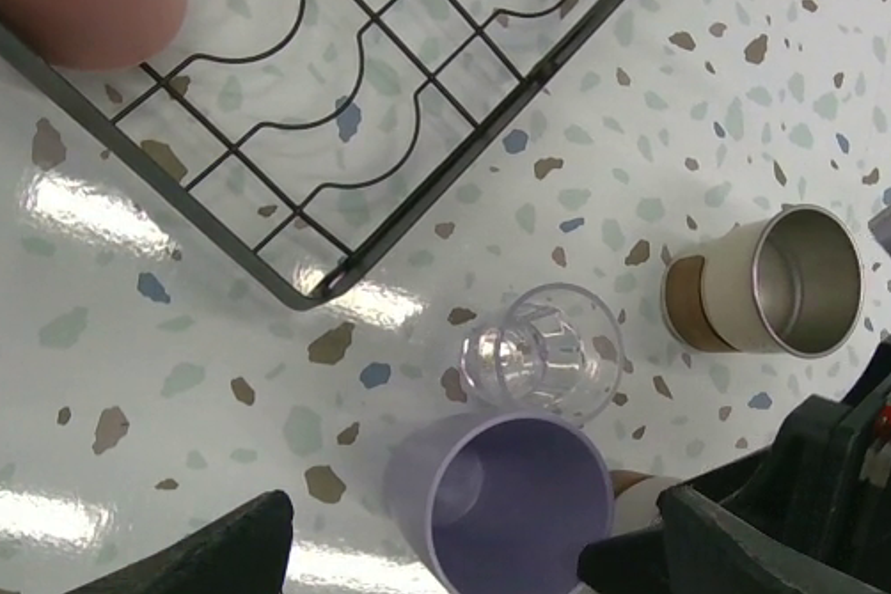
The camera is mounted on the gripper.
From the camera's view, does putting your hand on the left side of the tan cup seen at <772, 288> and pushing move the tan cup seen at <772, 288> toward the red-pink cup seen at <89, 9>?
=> No
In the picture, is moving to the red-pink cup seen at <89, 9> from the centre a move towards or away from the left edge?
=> Towards
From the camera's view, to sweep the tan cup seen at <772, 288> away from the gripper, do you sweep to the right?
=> Yes
